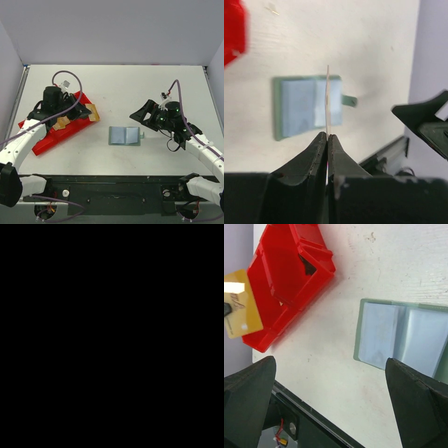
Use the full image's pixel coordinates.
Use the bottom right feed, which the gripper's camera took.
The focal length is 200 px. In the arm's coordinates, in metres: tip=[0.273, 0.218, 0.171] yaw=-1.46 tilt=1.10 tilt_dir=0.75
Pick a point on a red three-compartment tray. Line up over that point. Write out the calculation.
Red three-compartment tray: at (291, 275)
Where the gripper would land: (430, 344)
Gap right in the image ~ -0.289 m
Gap up in the image ~ 0.128 m
Image right, in the arm's axes = (cos(yaw), sin(yaw)) = (cos(-1.46), sin(-1.46)) = (0.111, -0.994)
Image up, in the arm's axes = (-sin(yaw), cos(yaw)) = (0.994, 0.111)
Move = gap right * image right + gap up * image up = -0.289 * (0.111, -0.994) + 0.128 * (0.994, 0.111) = (0.095, 0.301) m
New position = tip + move = (0.273, 0.218) + (0.095, 0.301) = (0.368, 0.519) m
Length of the move = sqrt(0.095**2 + 0.301**2) = 0.316 m
Lined up to begin with (within 0.02 m)? 0.316 >= 0.02, so no
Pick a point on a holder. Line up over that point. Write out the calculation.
Holder: at (377, 336)
Where the gripper would land: (430, 344)
Gap right in the image ~ -0.076 m
Gap up in the image ~ 0.006 m
Image right, in the arm's axes = (cos(yaw), sin(yaw)) = (cos(-1.46), sin(-1.46)) = (0.111, -0.994)
Image up, in the arm's axes = (-sin(yaw), cos(yaw)) = (0.994, 0.111)
Move = gap right * image right + gap up * image up = -0.076 * (0.111, -0.994) + 0.006 * (0.994, 0.111) = (-0.002, 0.076) m
New position = tip + move = (0.273, 0.218) + (-0.002, 0.076) = (0.271, 0.294) m
Length of the move = sqrt((-0.002)**2 + 0.076**2) = 0.076 m
Lined up to begin with (within 0.02 m)? 0.076 >= 0.02, so no
